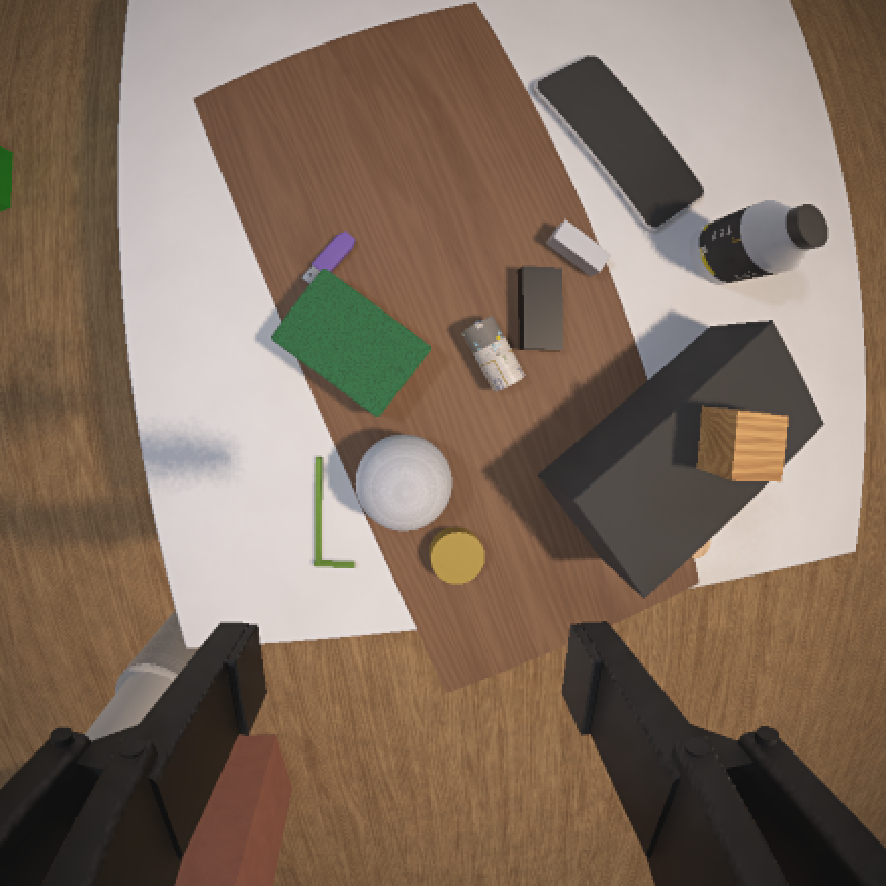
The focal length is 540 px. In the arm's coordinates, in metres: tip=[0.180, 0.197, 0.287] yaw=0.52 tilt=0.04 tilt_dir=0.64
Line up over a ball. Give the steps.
Ball: at (403, 482)
Going straight down, the gripper lands at: (399, 489)
Offset right in the image ≈ 0.002 m
Offset up in the image ≈ 0.004 m
Image right, in the arm's axes = (cos(yaw), sin(yaw)) = (cos(0.52), sin(0.52)) = (0.868, 0.497)
Image up, in the arm's axes = (-sin(yaw), cos(yaw)) = (-0.497, 0.868)
Move = offset right × image right + offset up × image up = 0.002 × (0.868, 0.497) + 0.004 × (-0.497, 0.868) = (0.000, 0.004) m
Goal = tip + move = (0.180, 0.197) + (0.000, 0.004) = (0.180, 0.201) m
Distance to move = √(0.000² + 0.004²) = 0.004 m
Lined up before moving (within 0.02 m)? 0.004 < 0.02, so yes
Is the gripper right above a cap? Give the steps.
Cap: at (456, 555)
Going straight down, the gripper lands at: (399, 489)
Offset right in the image ≈ 0.043 m
Offset up in the image ≈ -0.062 m
Image right, in the arm's axes = (cos(yaw), sin(yaw)) = (cos(0.52), sin(0.52)) = (0.868, 0.497)
Image up, in the arm's axes = (-sin(yaw), cos(yaw)) = (-0.497, 0.868)
Move = offset right × image right + offset up × image up = 0.043 × (0.868, 0.497) + (-0.062) × (-0.497, 0.868) = (0.068, -0.032) m
Goal = tip + move = (0.180, 0.197) + (0.068, -0.032) = (0.248, 0.165) m
Distance to move = √(0.068² + (-0.032)²) = 0.075 m
Lined up (within 0.02 m)? 0.075 ≥ 0.02, so no
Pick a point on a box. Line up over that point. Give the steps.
Box: at (658, 452)
Going straight down, the gripper lands at: (399, 489)
Offset right in the image ≈ 0.165 m
Offset up in the image ≈ 0.027 m
Image right, in the arm's axes = (cos(yaw), sin(yaw)) = (cos(0.52), sin(0.52)) = (0.868, 0.497)
Image up, in the arm's axes = (-sin(yaw), cos(yaw)) = (-0.497, 0.868)
Move = offset right × image right + offset up × image up = 0.165 × (0.868, 0.497) + 0.027 × (-0.497, 0.868) = (0.130, 0.105) m
Goal = tip + move = (0.180, 0.197) + (0.130, 0.105) = (0.310, 0.302) m
Distance to move = √(0.130² + 0.105²) = 0.167 m
Lined up before moving (within 0.02 m)? 0.167 ≥ 0.02, so no
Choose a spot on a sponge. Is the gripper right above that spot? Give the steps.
Sponge: at (350, 342)
Going straight down, the gripper lands at: (399, 489)
Offset right in the image ≈ -0.031 m
Offset up in the image ≈ 0.094 m
Image right, in the arm's axes = (cos(yaw), sin(yaw)) = (cos(0.52), sin(0.52)) = (0.868, 0.497)
Image up, in the arm's axes = (-sin(yaw), cos(yaw)) = (-0.497, 0.868)
Move = offset right × image right + offset up × image up = -0.031 × (0.868, 0.497) + 0.094 × (-0.497, 0.868) = (-0.074, 0.066) m
Goal = tip + move = (0.180, 0.197) + (-0.074, 0.066) = (0.106, 0.263) m
Distance to move = √((-0.074)² + 0.066²) = 0.099 m
Lined up (within 0.02 m)? 0.099 ≥ 0.02, so no
